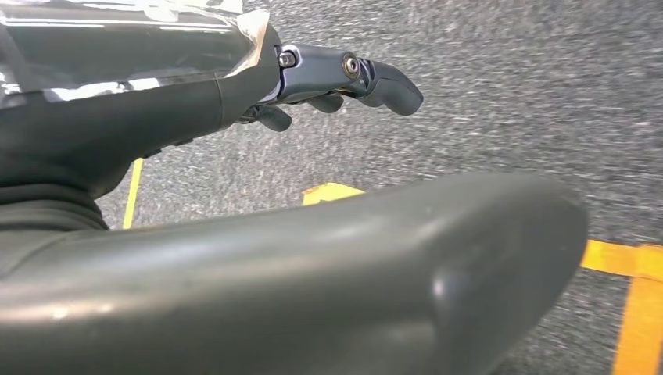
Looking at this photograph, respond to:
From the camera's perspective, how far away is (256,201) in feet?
1.93

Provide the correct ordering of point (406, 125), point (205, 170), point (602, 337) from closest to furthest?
point (602, 337) < point (406, 125) < point (205, 170)

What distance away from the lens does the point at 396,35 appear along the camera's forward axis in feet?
1.63

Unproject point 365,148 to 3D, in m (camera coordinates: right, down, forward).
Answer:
(0.048, -0.063, 0.499)

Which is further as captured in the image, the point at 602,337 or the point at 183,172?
the point at 183,172

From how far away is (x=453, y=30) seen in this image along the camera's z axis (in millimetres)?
457

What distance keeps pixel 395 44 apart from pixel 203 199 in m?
0.44

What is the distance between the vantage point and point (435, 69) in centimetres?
46.3

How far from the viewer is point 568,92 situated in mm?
385

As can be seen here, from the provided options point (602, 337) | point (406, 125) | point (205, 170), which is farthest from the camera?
point (205, 170)

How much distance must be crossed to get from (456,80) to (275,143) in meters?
0.30

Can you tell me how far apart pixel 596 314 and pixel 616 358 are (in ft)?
0.14

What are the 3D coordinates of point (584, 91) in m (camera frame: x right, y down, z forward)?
(0.286, -0.113, 0.378)

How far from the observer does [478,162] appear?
1.386 feet

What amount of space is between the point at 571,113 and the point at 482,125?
9.4 centimetres

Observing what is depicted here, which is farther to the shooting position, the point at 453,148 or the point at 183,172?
the point at 183,172

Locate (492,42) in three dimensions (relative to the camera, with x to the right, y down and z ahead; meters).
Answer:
(0.206, -0.191, 0.431)

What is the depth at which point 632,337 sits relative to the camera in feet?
1.10

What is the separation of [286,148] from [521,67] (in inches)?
14.08

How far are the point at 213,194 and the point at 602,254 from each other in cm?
59.1

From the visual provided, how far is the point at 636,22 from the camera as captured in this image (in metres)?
0.36

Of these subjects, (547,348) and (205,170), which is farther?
(205,170)

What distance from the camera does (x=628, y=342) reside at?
0.34 m
